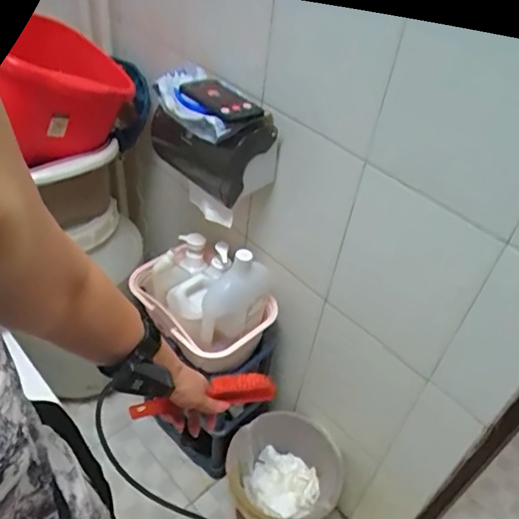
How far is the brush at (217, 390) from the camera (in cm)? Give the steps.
Edges: (129, 407), (275, 386)
True span across the view ≈ 20.4 cm
Span in pixels = √((275 - 129)² + (407 - 386)²) = 148 px
Focal length ≈ 500 px
Depth = focal length × true span / span in pixels = 500 × 20.4 / 148 = 68.9 cm
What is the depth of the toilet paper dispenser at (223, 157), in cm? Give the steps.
Edges: (152, 145), (278, 145)
True span across the view ≈ 23.2 cm
Span in pixels = 278 - 152 = 126 px
Depth = focal length × true span / span in pixels = 500 × 23.2 / 126 = 92.1 cm
